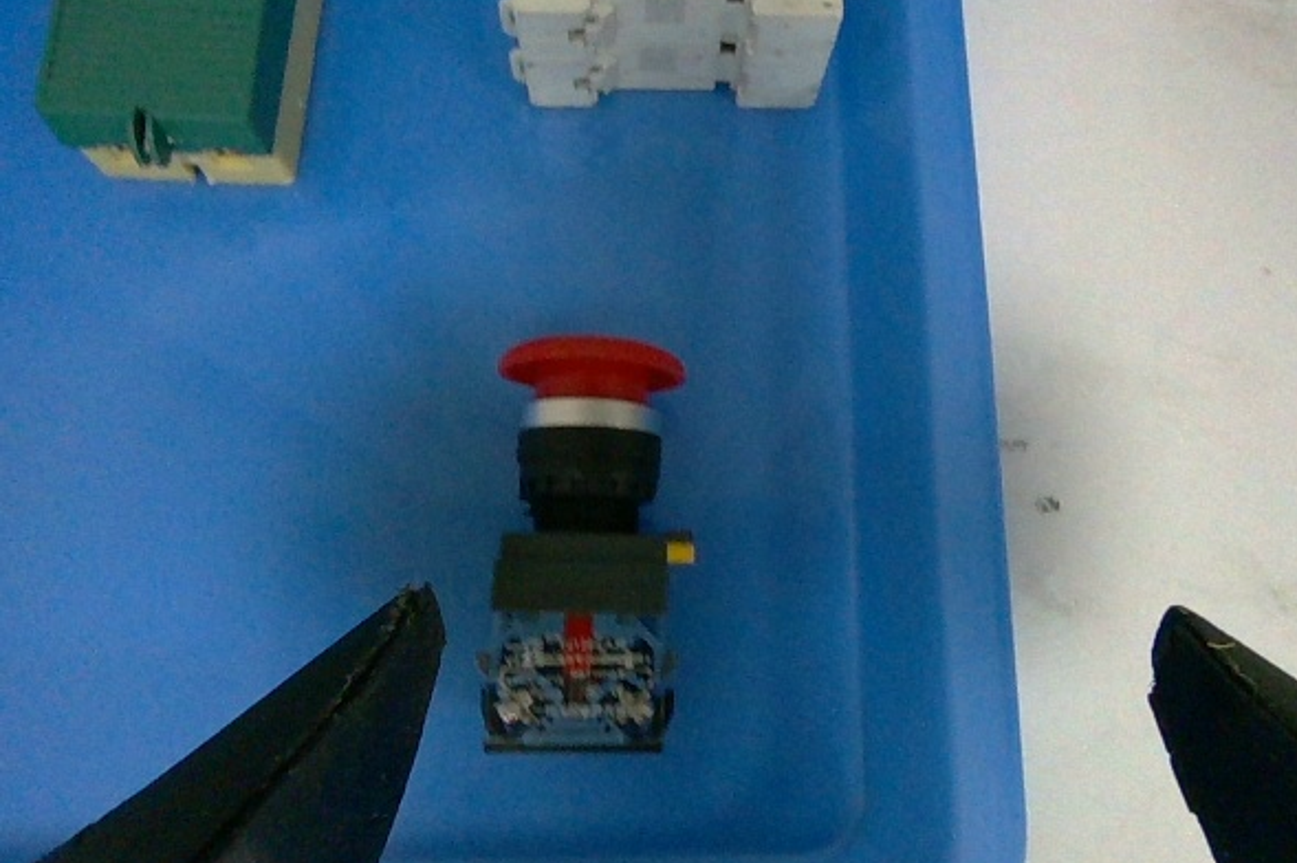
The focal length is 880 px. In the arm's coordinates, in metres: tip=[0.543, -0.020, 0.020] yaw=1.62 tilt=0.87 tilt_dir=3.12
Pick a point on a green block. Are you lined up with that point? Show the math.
Green block: at (179, 29)
Spot straight below the gripper: (704, 655)
Error right in the image ≈ -0.114 m
Error up in the image ≈ 0.119 m
Image right, in the arm's axes = (cos(yaw), sin(yaw)) = (cos(1.62), sin(1.62)) = (-0.049, 0.999)
Image up, in the arm's axes = (-sin(yaw), cos(yaw)) = (-0.999, -0.049)
Move = error right × image right + error up × image up = -0.114 × (-0.049, 0.999) + 0.119 × (-0.999, -0.049) = (-0.113, -0.120) m
Goal = tip + move = (0.543, -0.020) + (-0.113, -0.120) = (0.430, -0.140) m
Length of the move = √((-0.113)² + (-0.120)²) = 0.165 m
Lined up (within 0.02 m)? 0.165 ≥ 0.02, so no
